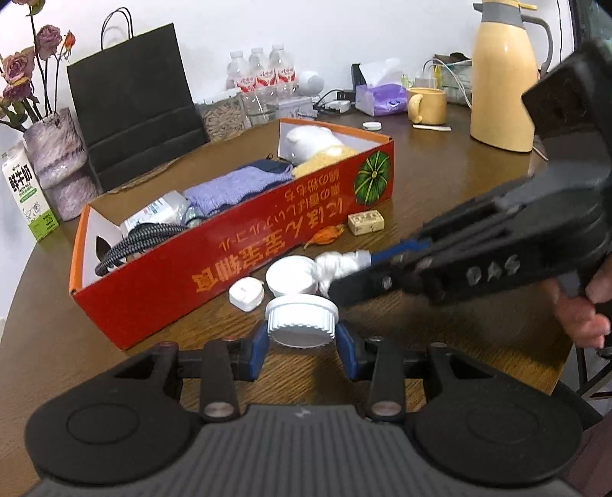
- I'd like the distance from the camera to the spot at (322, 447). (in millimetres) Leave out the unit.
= 47
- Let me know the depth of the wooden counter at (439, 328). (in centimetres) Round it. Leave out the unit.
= 18
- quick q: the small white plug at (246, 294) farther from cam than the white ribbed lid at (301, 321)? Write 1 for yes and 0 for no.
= 1
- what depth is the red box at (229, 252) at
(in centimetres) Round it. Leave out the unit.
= 21
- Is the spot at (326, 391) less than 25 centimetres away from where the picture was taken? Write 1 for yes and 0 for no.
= 1
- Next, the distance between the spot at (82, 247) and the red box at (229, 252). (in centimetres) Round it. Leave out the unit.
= 15
